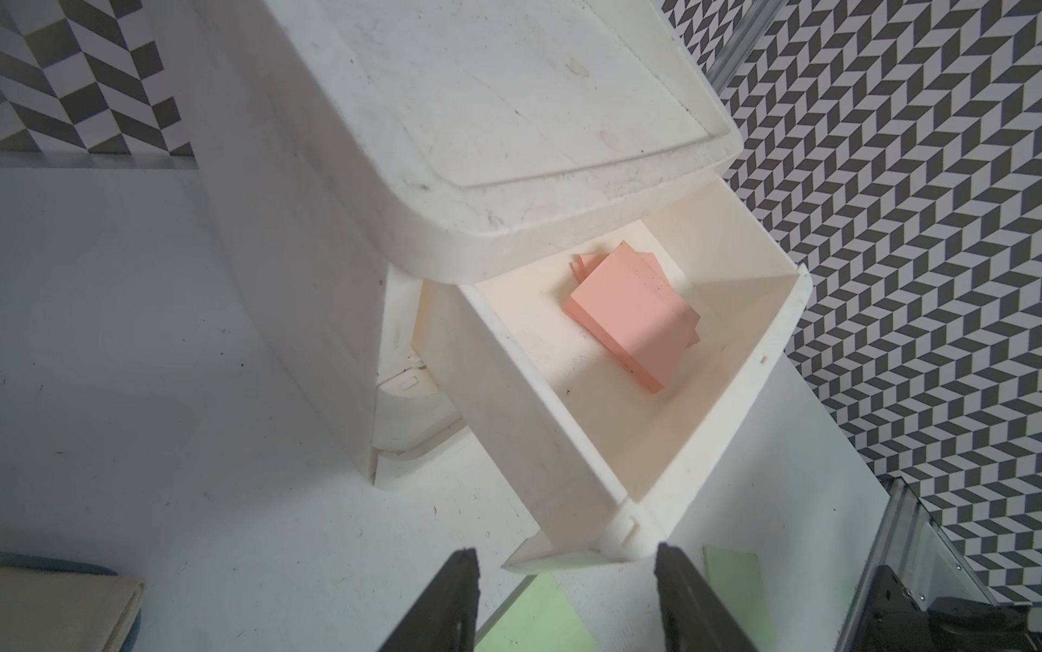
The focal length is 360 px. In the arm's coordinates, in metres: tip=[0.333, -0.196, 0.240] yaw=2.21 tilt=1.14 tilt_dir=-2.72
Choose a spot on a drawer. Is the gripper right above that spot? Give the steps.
Drawer: pixel (609, 481)
Where the gripper would land: (421, 603)
Gap right in the image ≈ 0.019 m
Gap up in the image ≈ 0.021 m
Image right, in the arm's axes = (cos(yaw), sin(yaw)) = (cos(2.21), sin(2.21)) = (-0.597, 0.803)
Image up, in the arm's axes = (-sin(yaw), cos(yaw)) = (-0.803, -0.597)
Move = gap right × image right + gap up × image up = 0.019 × (-0.597, 0.803) + 0.021 × (-0.803, -0.597) = (-0.028, 0.003) m
New position = tip + move = (0.333, -0.196) + (-0.028, 0.003) = (0.305, -0.193) m
Length of the move = √((-0.028)² + 0.003²) = 0.028 m
Lined up (within 0.02 m)? 0.028 ≥ 0.02, so no
